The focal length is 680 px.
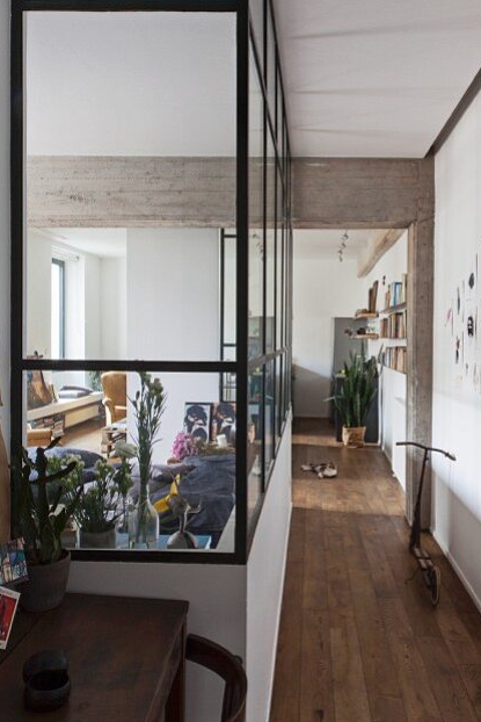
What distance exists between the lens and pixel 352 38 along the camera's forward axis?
2978 mm

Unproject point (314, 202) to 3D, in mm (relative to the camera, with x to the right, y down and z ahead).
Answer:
(550, -1161, 4933)

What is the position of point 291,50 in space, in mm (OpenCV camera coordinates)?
(243, -1454, 3150)

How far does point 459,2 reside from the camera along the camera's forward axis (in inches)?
103

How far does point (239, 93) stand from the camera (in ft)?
5.60

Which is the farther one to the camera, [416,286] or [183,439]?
[416,286]

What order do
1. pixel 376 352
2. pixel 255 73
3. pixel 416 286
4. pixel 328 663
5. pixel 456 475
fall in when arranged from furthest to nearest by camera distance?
pixel 376 352
pixel 416 286
pixel 456 475
pixel 328 663
pixel 255 73

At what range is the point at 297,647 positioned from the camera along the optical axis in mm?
3100

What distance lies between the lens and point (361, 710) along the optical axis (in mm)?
2574

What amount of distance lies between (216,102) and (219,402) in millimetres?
758

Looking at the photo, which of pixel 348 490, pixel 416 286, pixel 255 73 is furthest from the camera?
pixel 348 490

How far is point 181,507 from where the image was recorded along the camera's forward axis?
69.6 inches

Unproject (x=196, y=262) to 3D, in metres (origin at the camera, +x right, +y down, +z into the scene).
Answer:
(-0.11, -0.25, 1.75)

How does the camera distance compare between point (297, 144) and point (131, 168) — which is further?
point (297, 144)

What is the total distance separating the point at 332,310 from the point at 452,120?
21.2ft

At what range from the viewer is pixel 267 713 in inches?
97.0

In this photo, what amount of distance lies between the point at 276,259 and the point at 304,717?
190cm

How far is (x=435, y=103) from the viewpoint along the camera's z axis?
374 cm

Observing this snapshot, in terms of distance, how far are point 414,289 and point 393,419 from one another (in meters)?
2.53

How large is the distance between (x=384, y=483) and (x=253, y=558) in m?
4.79

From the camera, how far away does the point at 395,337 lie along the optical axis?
20.5 ft

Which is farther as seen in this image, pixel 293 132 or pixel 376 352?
pixel 376 352

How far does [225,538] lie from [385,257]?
631cm
